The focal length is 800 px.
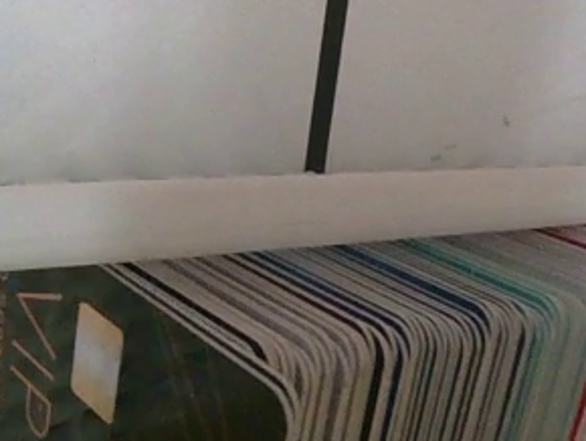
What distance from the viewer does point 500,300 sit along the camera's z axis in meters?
0.089

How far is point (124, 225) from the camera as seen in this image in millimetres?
75

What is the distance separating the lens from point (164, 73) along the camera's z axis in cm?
11.5

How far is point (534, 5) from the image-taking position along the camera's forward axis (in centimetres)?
14.5

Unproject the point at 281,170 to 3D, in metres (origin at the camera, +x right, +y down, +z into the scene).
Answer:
(-0.002, -0.008, 0.130)

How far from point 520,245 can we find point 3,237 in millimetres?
65

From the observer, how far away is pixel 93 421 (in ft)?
0.284

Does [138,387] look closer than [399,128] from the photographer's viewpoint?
Yes

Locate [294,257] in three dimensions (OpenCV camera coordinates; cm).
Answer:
(0.0, 0.4, 9.0)

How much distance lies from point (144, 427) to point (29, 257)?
21mm

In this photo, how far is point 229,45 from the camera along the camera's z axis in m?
0.119

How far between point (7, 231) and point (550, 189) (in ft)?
0.219

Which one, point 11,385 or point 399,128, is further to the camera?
point 399,128

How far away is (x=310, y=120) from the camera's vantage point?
0.426 ft

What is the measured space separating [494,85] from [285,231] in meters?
0.077

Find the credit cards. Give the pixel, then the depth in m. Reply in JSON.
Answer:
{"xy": [504, 393], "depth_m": 0.086}

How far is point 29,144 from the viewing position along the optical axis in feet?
0.359

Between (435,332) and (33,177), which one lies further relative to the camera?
(33,177)
